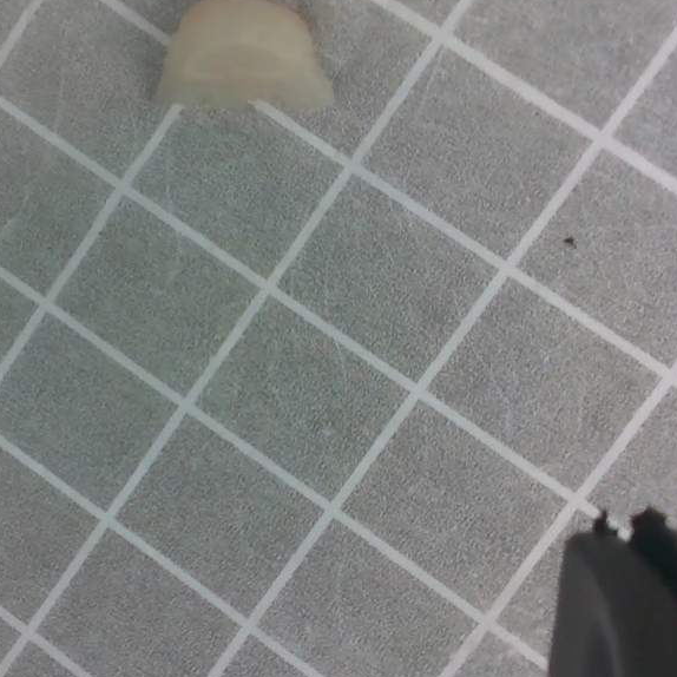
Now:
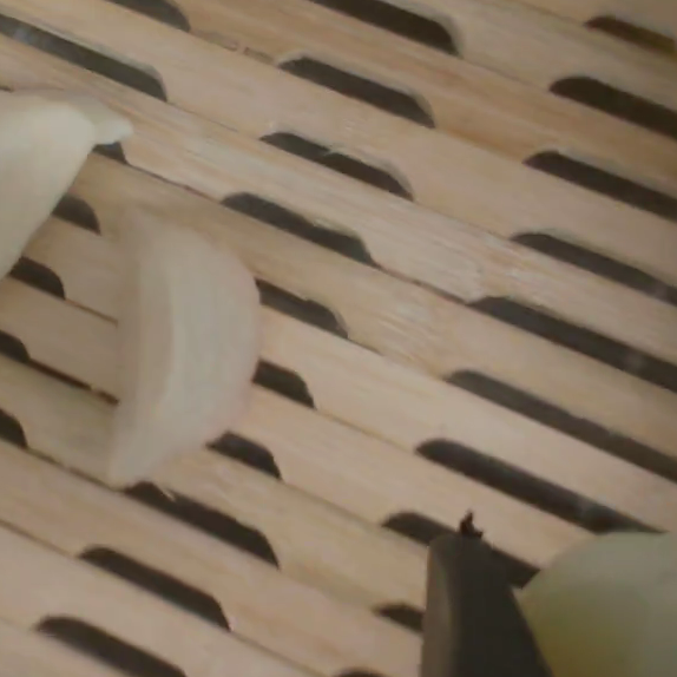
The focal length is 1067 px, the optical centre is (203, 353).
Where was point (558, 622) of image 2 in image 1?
moved
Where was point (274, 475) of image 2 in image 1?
out of view
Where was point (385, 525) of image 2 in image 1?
out of view
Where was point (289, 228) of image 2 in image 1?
out of view
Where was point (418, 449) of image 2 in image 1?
out of view
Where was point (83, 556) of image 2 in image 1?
out of view
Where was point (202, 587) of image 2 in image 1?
out of view
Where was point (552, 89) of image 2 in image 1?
out of view
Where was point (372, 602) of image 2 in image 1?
out of view
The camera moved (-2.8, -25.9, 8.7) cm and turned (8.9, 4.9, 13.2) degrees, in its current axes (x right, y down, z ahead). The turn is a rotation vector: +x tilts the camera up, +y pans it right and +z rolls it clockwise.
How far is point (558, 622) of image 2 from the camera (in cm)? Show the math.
Same point in image 1: it moved, so can't triangulate
Estimated depth: about 10.9 cm
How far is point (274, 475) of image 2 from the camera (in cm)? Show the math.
Same point in image 1: out of view, so can't triangulate
Estimated depth: about 19.5 cm
